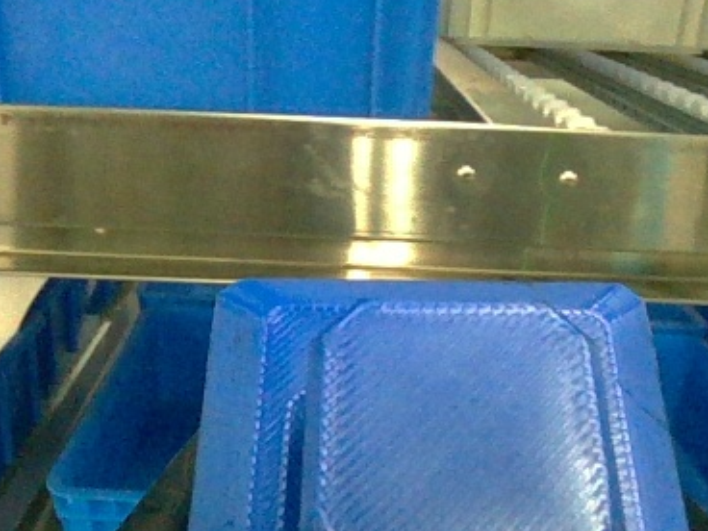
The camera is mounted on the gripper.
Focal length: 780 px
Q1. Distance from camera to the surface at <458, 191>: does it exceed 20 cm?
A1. Yes

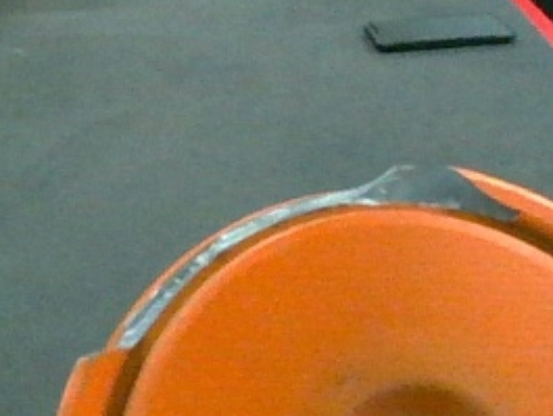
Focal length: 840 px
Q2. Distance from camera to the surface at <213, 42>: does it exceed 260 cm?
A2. No

